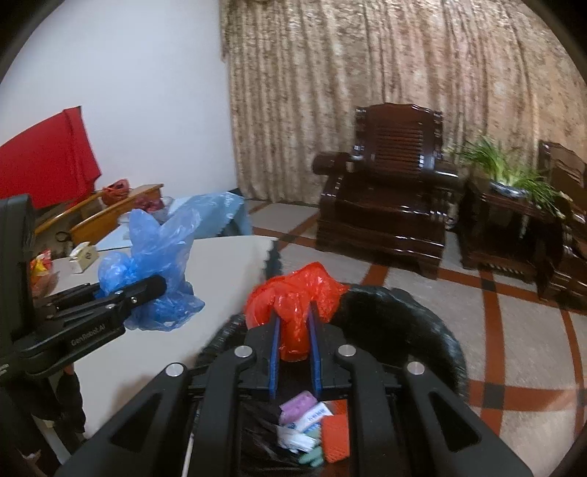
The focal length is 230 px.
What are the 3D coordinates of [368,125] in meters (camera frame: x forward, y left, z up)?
(1.500, -0.585, 0.975)

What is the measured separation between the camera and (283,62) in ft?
5.57

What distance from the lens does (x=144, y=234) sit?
0.15 m

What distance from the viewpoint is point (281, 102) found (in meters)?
1.94

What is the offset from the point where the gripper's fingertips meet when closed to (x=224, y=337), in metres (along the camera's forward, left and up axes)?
(0.157, 0.097, -0.084)

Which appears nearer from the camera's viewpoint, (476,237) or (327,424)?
(327,424)

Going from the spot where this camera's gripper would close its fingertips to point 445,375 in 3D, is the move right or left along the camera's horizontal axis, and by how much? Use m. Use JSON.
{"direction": "right", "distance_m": 0.191}

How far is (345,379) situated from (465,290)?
1306mm

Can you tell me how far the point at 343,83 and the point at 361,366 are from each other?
84.37 inches

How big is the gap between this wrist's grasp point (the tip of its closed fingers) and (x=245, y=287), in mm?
338

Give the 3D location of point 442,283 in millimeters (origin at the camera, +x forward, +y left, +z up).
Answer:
(1057, -832, -184)

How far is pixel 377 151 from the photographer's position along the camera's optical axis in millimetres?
1533

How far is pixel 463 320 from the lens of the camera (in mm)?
798

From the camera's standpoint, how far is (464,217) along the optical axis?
134.9cm

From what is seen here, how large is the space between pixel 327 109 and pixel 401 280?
163.8 cm

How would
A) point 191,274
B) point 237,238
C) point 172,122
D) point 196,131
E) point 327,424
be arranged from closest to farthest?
1. point 327,424
2. point 191,274
3. point 237,238
4. point 172,122
5. point 196,131

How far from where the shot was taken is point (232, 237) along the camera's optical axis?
635 mm

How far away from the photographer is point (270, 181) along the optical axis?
96.53 inches

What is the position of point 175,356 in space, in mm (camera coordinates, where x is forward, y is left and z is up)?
(287, 184, -165)

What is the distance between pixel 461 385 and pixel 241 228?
120.0 centimetres

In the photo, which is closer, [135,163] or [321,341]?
[321,341]

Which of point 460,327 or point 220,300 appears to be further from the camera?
point 460,327

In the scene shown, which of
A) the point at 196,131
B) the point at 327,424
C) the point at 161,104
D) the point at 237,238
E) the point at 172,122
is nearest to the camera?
the point at 327,424

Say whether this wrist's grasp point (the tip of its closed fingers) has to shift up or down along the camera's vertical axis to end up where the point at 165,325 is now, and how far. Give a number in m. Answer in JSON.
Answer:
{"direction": "down", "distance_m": 0.028}

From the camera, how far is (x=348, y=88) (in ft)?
5.06

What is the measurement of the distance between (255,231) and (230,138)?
1369mm

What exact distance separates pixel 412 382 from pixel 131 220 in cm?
20.3
